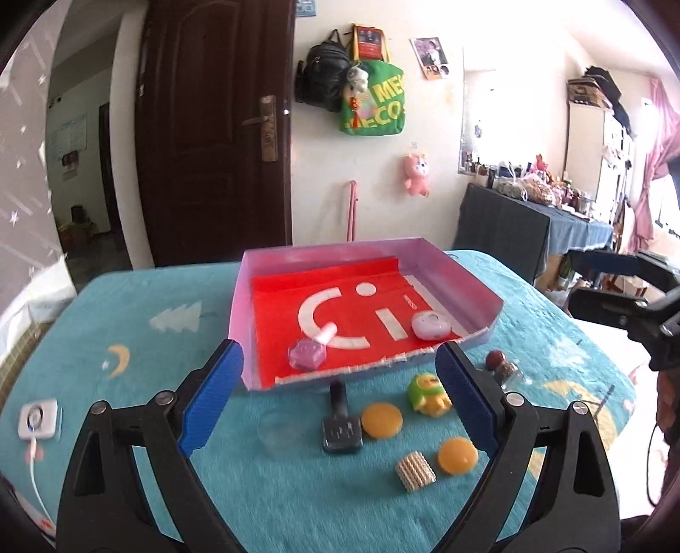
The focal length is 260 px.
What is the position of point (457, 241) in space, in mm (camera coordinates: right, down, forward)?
(802, -201, 1621)

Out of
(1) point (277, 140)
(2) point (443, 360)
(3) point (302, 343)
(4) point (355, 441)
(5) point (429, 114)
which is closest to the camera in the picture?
(2) point (443, 360)

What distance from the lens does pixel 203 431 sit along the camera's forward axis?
2.60 inches

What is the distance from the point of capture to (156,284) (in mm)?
423

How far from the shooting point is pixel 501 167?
1390 mm

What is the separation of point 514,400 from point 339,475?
17.8cm

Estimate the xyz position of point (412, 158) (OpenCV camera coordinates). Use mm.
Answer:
(403, -605, 1283)

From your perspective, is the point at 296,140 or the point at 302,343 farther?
the point at 296,140

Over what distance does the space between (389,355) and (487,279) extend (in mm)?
301

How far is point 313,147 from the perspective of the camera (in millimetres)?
1206

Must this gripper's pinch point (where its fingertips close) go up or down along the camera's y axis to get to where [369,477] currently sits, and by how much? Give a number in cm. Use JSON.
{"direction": "down", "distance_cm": 13.8}

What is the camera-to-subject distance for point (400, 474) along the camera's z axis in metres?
0.16

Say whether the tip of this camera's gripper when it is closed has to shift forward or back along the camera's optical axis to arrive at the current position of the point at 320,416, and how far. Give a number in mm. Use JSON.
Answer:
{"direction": "forward", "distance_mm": 95}

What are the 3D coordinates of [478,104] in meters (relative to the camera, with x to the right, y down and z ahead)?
(0.893, -1.056, 1.241)

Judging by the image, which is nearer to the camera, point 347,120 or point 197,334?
point 197,334

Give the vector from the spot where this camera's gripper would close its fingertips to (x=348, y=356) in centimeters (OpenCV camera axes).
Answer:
(1.3, 6.5, 16.7)

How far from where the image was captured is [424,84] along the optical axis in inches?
44.59

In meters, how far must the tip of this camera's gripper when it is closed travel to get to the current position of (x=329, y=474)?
0.14

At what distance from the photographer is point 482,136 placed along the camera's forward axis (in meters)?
1.35

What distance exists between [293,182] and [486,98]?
1370 mm

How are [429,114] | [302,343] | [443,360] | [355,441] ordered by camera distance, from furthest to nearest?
[429,114] > [302,343] > [355,441] > [443,360]

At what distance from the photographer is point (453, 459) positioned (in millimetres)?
163

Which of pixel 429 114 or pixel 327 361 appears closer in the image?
pixel 327 361

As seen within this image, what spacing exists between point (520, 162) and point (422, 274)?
1722mm

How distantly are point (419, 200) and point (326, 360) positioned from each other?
4.515ft

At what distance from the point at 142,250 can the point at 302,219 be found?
0.97 meters

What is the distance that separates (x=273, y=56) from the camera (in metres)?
0.72
